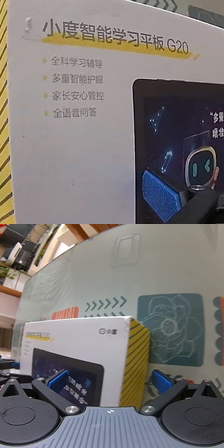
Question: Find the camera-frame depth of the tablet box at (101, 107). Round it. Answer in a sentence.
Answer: I'd estimate 14 centimeters.

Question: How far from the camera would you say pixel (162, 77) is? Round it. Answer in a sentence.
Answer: Pixel (162, 77) sits about 17 centimeters away.

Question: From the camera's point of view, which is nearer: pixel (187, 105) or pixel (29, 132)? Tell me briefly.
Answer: Pixel (29, 132).

